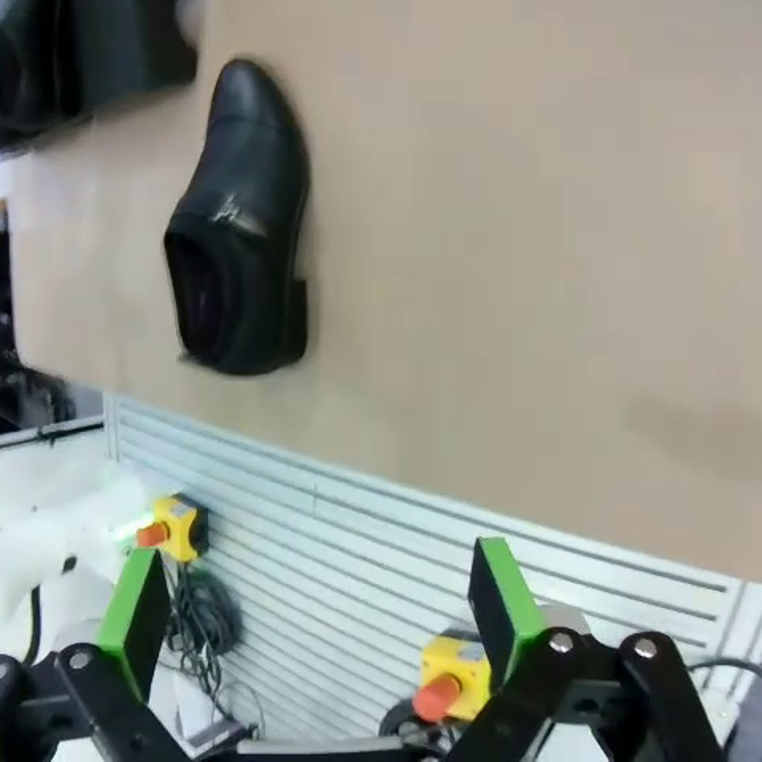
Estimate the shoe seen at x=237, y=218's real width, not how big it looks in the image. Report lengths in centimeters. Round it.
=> about 10 cm
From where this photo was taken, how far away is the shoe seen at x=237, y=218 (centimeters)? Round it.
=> about 41 cm
